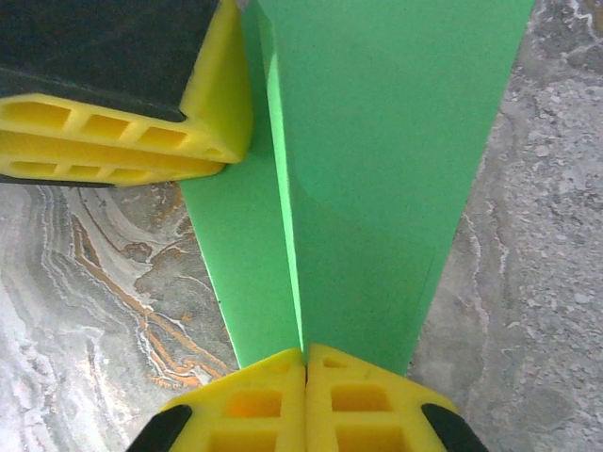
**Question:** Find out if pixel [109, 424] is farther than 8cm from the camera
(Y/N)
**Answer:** Y

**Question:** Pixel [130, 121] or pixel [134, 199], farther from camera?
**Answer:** Pixel [134, 199]

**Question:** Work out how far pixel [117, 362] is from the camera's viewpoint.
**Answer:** 11.4cm

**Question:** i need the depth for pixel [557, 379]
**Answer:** 10.1cm

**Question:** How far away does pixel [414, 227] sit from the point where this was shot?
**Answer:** 11.4cm

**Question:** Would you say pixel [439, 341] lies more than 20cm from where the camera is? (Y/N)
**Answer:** N

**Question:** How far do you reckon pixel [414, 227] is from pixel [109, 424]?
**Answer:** 11.0cm

